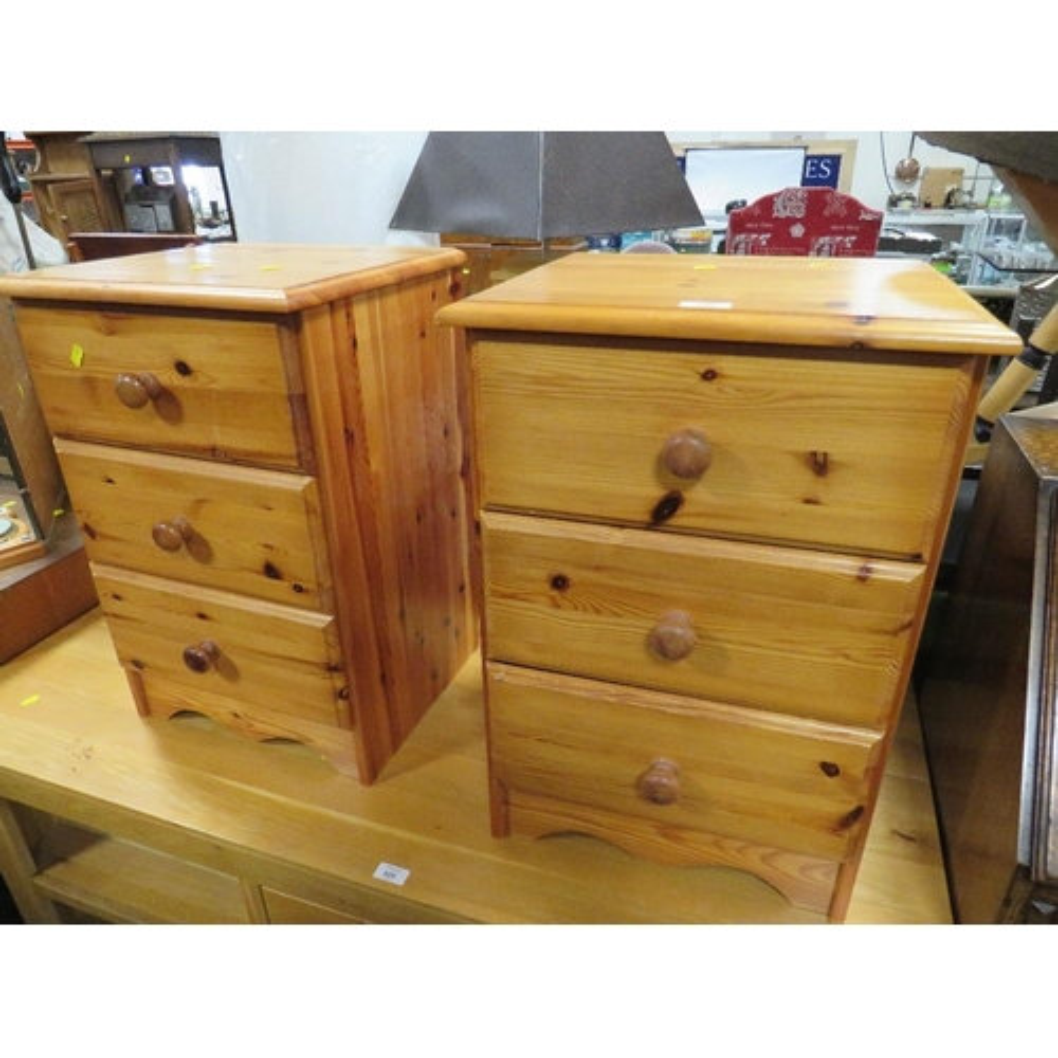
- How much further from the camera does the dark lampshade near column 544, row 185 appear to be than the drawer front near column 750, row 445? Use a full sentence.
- With the drawer front near column 750, row 445 set to zero depth, the dark lampshade near column 544, row 185 sits at 42.7 centimetres.
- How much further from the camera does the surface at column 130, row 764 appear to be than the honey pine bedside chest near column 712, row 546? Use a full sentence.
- With the honey pine bedside chest near column 712, row 546 set to zero depth, the surface at column 130, row 764 sits at 34.4 centimetres.
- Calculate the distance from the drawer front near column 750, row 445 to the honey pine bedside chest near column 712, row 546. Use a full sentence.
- Taking depth into account, the drawer front near column 750, row 445 and the honey pine bedside chest near column 712, row 546 are 9.5 centimetres apart.
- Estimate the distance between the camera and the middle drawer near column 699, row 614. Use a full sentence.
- Seen from the camera, the middle drawer near column 699, row 614 lies at a depth of 88.2 centimetres.
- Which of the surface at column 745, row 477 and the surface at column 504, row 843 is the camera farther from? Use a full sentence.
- Comparing how far the surface at column 745, row 477 and the surface at column 504, row 843 are from the camera, the farther is the surface at column 504, row 843.
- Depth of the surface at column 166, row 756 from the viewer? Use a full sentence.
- In this image, the depth of the surface at column 166, row 756 is roughly 121.1 centimetres.
